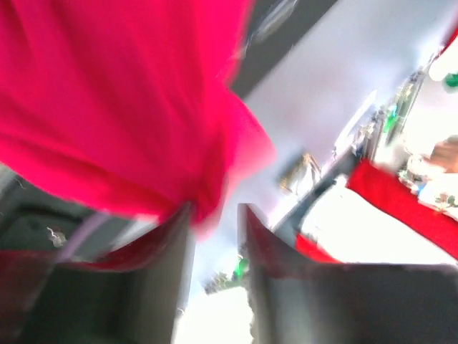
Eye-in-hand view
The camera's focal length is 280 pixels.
Ignoring left-right and up-down, how far ahead of the fingers along the approach axis is the fabric located at (124, 122)? Roughly is fine. 1 in
Sideways move to line up with the fabric located at (124, 122), please. Roughly is fine. left: 2 in
